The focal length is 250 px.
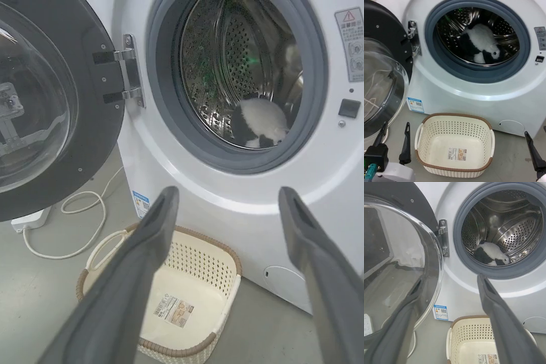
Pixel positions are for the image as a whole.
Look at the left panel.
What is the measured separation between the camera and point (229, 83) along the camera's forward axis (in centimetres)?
73.4

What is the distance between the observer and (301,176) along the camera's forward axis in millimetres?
378

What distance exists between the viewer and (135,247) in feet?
0.263

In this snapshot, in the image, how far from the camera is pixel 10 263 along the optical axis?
2.566 ft

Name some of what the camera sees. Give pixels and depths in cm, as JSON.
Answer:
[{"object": "empty cream perforated basket", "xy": [224, 262], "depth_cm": 55.2}, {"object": "white washing machine", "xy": [355, 166], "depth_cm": 29.6}]

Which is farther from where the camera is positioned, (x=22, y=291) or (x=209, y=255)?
(x=22, y=291)

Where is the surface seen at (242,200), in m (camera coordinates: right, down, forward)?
(0.124, 0.039, 0.493)

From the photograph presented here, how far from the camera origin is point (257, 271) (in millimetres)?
558

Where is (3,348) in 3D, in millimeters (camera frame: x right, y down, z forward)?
(-391, 366, 582)

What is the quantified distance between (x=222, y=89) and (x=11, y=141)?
1.667 feet

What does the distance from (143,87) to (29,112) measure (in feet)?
0.693

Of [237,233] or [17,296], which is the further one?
[17,296]

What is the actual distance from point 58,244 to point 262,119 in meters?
0.712

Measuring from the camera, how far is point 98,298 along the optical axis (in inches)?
2.55

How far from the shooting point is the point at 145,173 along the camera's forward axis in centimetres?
65.9

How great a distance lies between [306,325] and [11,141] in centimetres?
68.6

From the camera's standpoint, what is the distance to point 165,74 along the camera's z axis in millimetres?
502

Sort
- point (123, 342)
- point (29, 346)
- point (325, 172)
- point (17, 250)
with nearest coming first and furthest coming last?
point (123, 342), point (325, 172), point (29, 346), point (17, 250)
